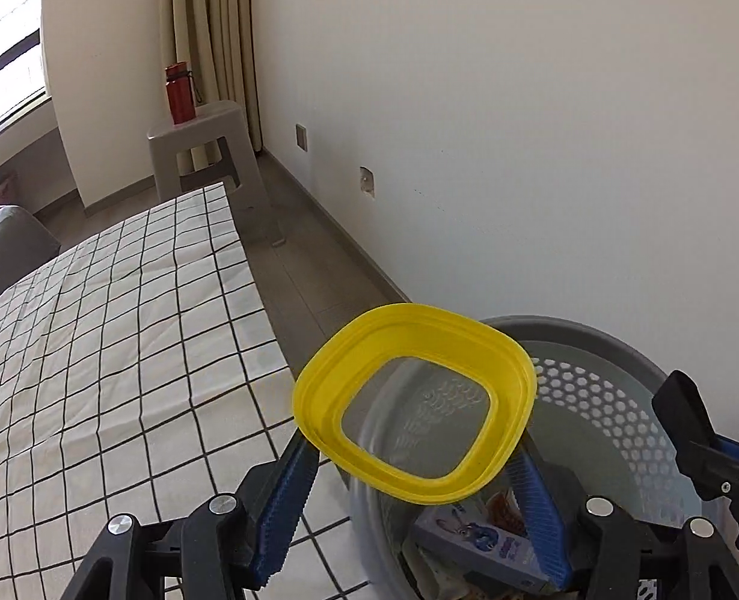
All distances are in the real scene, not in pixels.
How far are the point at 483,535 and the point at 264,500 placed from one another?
1.054 ft

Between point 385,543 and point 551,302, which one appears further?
point 551,302

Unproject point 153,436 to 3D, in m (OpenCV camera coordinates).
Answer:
(-0.162, 0.093, 0.225)

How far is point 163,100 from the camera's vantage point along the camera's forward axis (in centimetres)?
146.7

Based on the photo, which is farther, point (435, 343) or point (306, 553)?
point (306, 553)

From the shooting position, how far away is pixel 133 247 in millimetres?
418

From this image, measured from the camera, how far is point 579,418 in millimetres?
291

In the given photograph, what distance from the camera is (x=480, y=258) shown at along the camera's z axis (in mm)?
590

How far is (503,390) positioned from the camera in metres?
0.119

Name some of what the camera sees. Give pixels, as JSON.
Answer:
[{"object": "yellow lid ring", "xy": [415, 404]}, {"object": "checked cloth", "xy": [79, 389]}]

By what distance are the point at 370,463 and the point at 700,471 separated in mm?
155

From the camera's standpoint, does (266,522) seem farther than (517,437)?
No

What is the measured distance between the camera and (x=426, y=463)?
29.8cm

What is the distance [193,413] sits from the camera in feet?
0.782

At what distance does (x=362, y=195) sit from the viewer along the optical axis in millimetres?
914

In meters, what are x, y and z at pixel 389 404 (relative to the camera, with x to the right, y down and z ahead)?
(0.011, 0.062, 0.215)

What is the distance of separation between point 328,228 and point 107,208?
1386 millimetres

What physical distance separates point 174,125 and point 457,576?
3.890 feet
